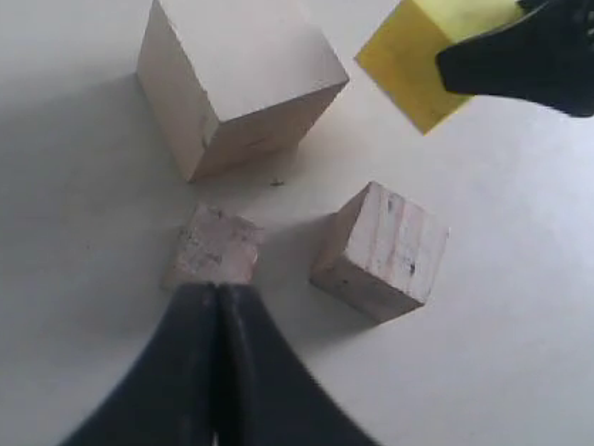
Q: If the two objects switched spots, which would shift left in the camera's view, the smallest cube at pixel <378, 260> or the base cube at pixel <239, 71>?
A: the smallest cube
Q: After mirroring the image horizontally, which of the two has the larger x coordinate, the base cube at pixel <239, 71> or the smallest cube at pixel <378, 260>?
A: the base cube
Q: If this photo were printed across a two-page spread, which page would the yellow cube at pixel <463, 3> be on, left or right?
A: right
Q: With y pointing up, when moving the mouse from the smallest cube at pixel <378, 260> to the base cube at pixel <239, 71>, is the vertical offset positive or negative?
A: positive
